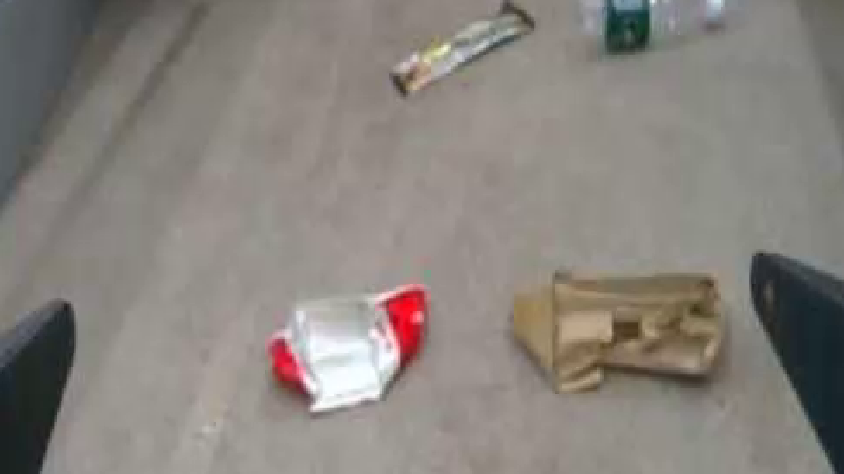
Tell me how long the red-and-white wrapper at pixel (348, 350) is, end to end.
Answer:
Estimated 148mm.
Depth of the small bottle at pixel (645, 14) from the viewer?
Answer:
1056mm, roughly.
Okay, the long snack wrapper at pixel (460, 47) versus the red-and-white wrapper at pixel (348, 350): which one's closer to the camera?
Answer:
That would be the red-and-white wrapper.
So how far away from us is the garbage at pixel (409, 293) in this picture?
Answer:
Depth: 836mm.
